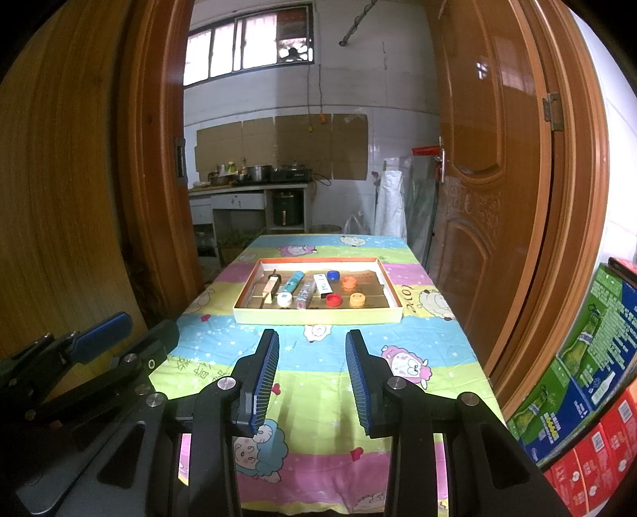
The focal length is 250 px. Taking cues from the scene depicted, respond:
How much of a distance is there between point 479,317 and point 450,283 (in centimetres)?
34.1

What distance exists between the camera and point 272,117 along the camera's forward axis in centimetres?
204.6

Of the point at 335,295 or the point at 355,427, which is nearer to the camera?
the point at 355,427

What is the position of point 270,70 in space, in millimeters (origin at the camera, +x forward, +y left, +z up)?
(1826, 435, 2041)

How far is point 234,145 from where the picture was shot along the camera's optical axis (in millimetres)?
2193

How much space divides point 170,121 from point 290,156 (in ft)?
6.653

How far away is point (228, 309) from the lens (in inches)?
18.38

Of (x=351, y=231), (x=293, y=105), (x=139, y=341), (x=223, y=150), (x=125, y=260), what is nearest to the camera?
(x=139, y=341)

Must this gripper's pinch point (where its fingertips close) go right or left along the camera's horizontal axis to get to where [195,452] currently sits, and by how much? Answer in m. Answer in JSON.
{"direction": "left", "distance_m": 0.034}

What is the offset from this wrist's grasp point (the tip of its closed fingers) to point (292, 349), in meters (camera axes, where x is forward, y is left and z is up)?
(0.237, 0.035, -0.083)

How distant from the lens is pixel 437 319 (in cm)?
41.9

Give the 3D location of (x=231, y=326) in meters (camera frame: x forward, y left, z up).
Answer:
(0.414, 0.146, -0.096)

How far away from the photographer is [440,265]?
3.793ft

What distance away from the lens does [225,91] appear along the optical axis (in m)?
1.949

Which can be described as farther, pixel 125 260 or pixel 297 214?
pixel 297 214

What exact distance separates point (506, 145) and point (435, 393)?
2.268ft

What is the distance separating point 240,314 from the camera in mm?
414

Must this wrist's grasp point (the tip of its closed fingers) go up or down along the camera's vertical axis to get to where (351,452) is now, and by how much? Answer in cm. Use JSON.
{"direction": "down", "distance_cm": 15.6}

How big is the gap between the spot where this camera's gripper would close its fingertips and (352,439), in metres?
0.182

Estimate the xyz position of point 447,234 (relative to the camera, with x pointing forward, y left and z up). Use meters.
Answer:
(1.074, -0.657, 0.185)

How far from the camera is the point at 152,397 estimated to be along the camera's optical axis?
64mm

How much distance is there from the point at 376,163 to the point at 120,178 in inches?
88.39

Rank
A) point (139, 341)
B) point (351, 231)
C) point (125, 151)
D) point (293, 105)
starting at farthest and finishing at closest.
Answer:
point (293, 105)
point (351, 231)
point (125, 151)
point (139, 341)

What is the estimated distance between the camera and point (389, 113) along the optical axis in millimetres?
1913

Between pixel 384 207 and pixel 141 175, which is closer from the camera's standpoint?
pixel 141 175

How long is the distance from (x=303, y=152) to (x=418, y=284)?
204.8 cm

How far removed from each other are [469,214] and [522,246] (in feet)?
1.264
